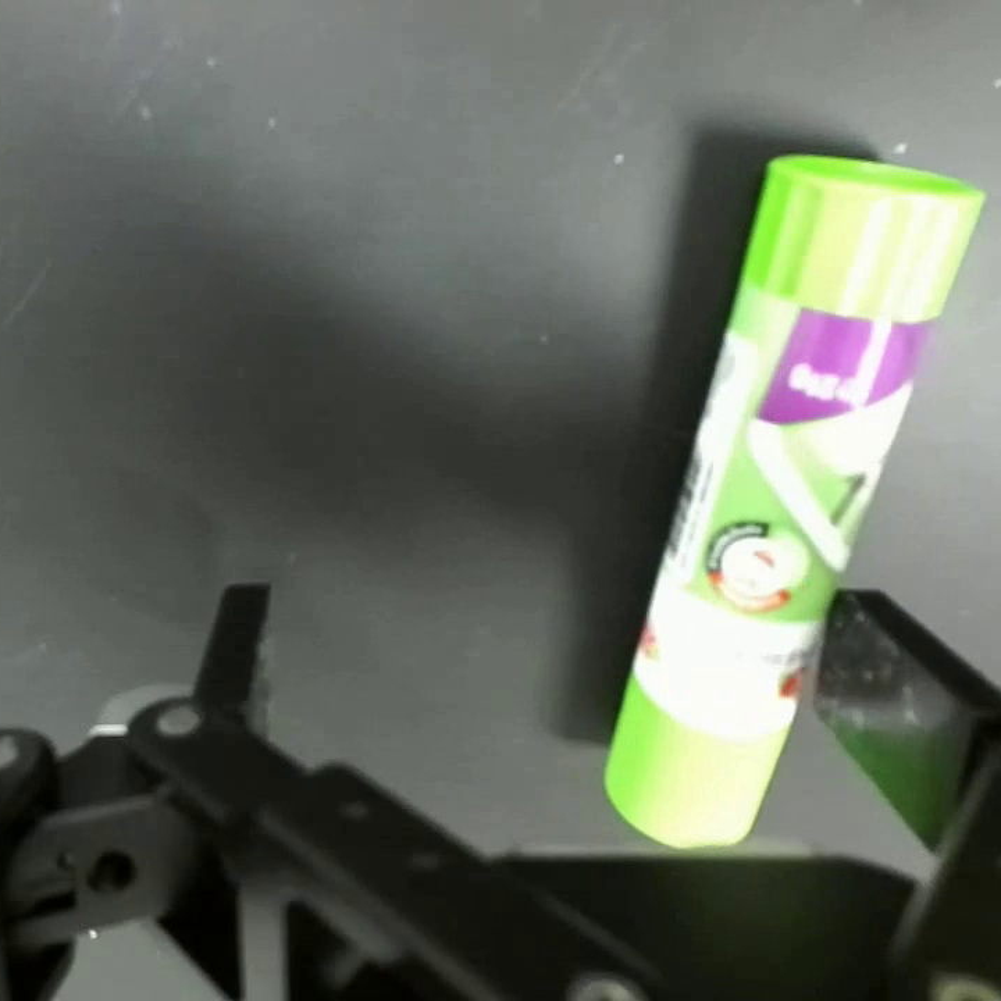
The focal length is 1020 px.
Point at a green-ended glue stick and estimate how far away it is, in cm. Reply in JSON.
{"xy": [861, 224], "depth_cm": 12.9}
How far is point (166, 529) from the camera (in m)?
0.167
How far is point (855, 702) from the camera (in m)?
0.149
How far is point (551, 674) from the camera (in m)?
0.184
